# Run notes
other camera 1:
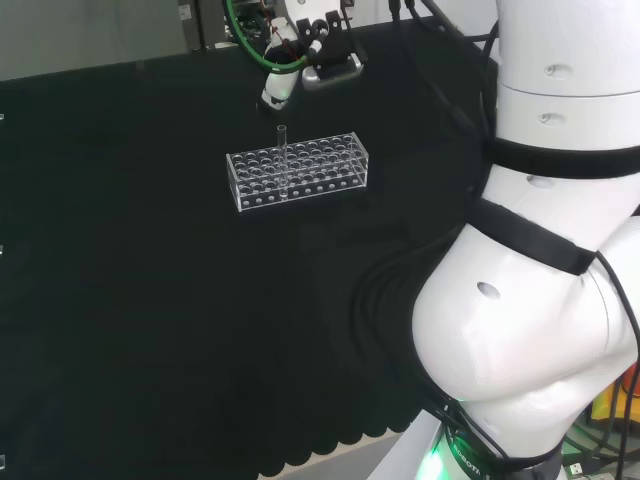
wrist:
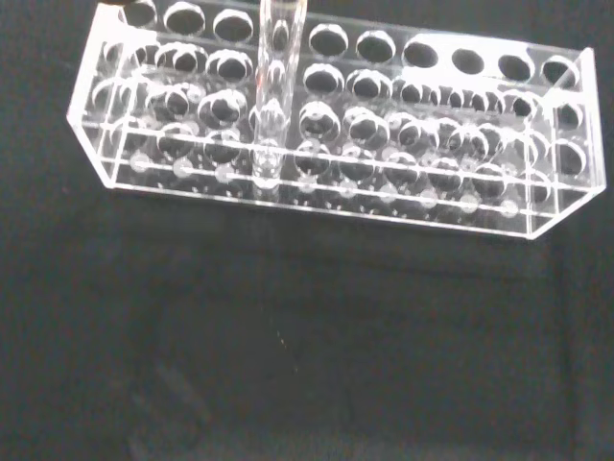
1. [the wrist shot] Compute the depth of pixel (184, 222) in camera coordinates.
Roughly 33.1 centimeters.
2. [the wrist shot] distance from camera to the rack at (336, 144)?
Roughly 29.0 centimeters.
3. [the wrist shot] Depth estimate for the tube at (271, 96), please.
Roughly 26.4 centimeters.
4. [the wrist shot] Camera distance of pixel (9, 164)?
Roughly 33.3 centimeters.
